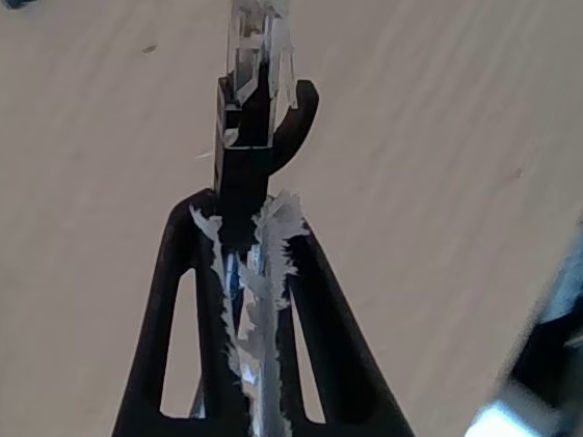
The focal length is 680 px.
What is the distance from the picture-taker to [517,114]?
0.340 meters

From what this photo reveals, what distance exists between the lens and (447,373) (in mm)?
321

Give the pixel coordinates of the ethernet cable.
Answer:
(256, 71)

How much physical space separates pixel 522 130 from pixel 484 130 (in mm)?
16

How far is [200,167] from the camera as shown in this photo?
348 millimetres

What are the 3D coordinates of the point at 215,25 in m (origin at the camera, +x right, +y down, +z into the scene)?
(-0.041, -0.103, 0.361)

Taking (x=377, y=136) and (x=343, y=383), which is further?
(x=377, y=136)

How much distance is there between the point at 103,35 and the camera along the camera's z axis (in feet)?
1.196

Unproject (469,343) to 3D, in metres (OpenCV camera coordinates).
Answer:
(0.080, 0.057, 0.323)

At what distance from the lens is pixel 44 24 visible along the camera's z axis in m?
0.368

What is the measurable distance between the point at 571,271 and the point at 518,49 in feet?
0.364

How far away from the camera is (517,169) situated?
0.335 metres

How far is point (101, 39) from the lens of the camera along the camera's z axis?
14.33 inches

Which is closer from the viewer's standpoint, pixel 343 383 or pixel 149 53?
pixel 343 383

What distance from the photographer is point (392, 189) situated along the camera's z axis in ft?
1.111

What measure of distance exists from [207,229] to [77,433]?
0.864ft

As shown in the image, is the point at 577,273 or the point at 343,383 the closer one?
the point at 343,383

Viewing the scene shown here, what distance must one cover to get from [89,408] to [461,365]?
18.3 cm
